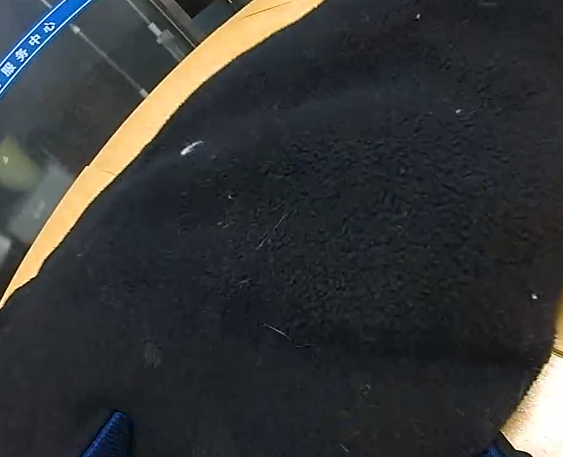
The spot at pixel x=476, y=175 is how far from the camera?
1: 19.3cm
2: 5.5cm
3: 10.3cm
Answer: 3
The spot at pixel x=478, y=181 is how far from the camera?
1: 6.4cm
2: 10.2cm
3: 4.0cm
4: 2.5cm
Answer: 2
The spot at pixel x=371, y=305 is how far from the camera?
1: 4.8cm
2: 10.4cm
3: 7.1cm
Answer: 2
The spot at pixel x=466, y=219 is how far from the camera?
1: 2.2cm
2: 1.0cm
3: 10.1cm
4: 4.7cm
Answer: 3
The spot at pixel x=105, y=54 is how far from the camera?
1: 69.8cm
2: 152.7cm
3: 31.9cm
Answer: 2
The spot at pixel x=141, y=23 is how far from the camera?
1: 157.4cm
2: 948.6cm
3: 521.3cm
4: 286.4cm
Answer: 1
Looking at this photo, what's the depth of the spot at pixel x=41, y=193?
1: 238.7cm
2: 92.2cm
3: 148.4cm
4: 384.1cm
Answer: 3
